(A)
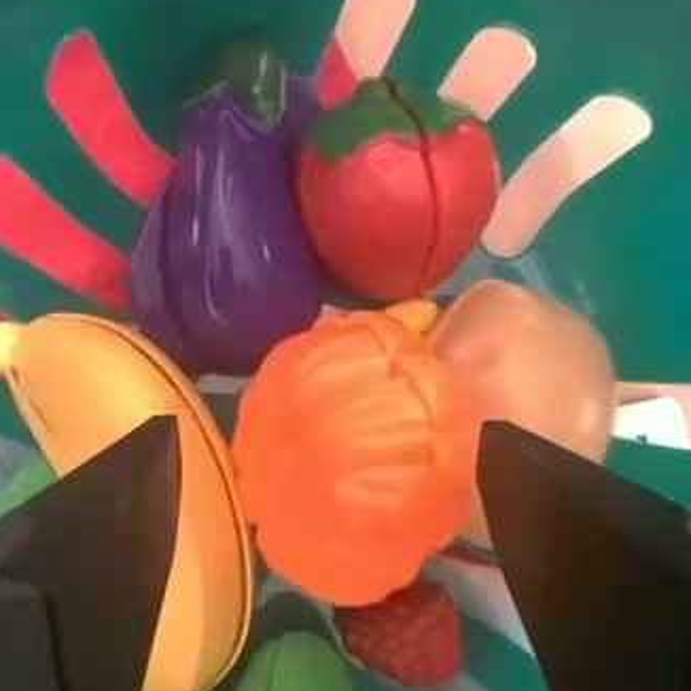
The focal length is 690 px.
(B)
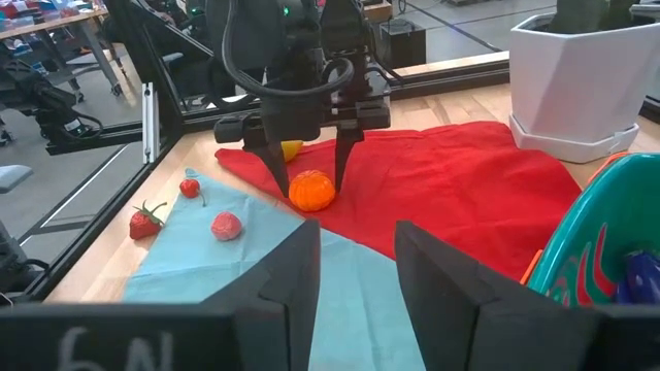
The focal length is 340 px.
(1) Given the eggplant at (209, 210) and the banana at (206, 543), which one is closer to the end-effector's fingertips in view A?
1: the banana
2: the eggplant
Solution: 1
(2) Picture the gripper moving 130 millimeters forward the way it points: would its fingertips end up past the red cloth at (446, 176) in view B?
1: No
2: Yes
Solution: 1
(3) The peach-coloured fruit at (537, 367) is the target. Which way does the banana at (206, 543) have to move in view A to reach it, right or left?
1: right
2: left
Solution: 1
